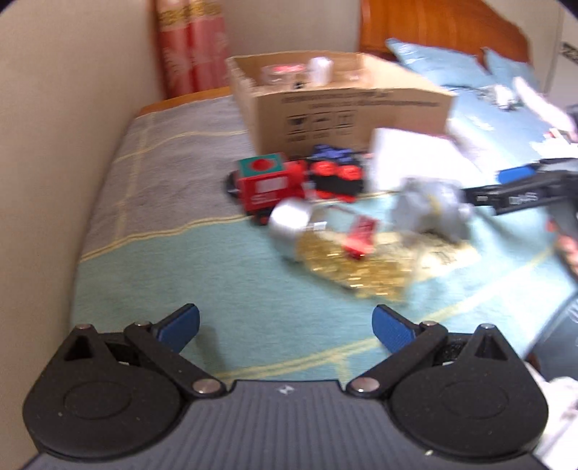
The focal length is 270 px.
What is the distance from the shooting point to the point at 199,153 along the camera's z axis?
27.6 cm

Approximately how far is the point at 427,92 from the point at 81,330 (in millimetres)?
349

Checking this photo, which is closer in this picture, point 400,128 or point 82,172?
point 82,172

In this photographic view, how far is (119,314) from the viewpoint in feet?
0.528

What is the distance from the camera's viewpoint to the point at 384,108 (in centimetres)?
24.2

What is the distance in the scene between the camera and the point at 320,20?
1.052m

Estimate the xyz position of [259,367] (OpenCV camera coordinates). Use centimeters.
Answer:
(-1.5, 7.0, 14.1)

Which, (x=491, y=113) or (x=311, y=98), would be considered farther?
(x=491, y=113)

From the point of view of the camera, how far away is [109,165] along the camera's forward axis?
0.288 m

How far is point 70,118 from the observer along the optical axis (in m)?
0.191

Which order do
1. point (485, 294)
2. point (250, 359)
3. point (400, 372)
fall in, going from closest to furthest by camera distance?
point (400, 372), point (250, 359), point (485, 294)

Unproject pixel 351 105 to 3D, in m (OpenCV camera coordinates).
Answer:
(0.063, -0.133, 0.230)

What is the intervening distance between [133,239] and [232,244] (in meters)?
0.090

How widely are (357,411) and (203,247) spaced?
0.564 ft

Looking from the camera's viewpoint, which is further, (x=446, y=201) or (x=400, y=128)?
(x=400, y=128)

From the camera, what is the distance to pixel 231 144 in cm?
28.7

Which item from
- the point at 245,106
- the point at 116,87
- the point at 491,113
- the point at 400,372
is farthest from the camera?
the point at 491,113

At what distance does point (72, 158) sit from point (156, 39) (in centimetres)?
61.6

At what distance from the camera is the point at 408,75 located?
0.314 metres

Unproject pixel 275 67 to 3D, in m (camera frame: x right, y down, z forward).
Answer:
(-0.016, -0.273, 0.356)

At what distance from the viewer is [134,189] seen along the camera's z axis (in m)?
0.245

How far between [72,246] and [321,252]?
0.715 ft

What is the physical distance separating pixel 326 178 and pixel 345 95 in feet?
0.286
